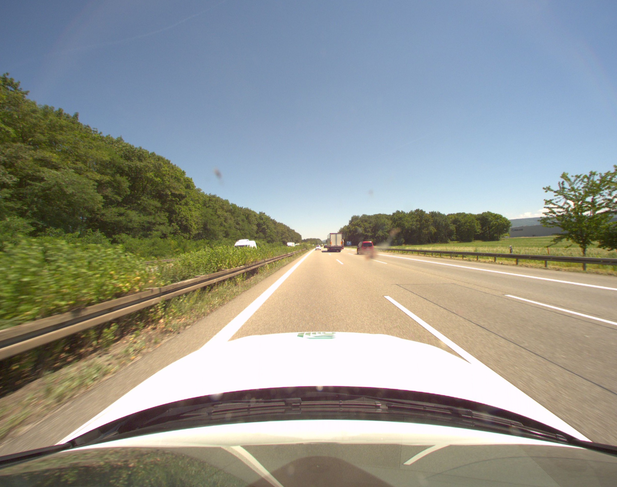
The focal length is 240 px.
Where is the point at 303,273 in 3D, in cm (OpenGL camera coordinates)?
(-28, -159, -1272)

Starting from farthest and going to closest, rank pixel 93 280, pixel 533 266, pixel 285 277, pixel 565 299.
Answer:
pixel 533 266 → pixel 285 277 → pixel 565 299 → pixel 93 280

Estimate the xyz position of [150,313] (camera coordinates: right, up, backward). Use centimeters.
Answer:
(-305, -134, -464)

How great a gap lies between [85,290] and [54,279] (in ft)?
1.06

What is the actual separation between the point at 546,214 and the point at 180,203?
199ft

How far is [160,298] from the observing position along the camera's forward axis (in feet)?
15.6

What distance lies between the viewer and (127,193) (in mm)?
39254

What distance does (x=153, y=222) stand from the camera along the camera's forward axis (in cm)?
4389

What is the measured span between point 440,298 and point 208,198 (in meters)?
82.9

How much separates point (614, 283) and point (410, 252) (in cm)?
2643

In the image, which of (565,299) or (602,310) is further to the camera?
(565,299)

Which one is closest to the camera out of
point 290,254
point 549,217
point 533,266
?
point 533,266

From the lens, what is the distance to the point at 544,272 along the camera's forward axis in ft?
37.1

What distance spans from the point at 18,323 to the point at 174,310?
2.31 meters

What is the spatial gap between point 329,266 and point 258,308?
437 inches

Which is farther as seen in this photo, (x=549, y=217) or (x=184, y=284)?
(x=549, y=217)

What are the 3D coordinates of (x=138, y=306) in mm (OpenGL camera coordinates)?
(-2926, -1077, -4140)

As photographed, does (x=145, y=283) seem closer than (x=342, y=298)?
Yes

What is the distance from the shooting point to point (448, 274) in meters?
11.0

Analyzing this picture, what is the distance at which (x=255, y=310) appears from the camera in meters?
5.66

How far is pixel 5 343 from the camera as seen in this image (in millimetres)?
2500

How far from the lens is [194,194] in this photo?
222 ft

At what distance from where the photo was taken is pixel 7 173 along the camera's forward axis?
22046mm
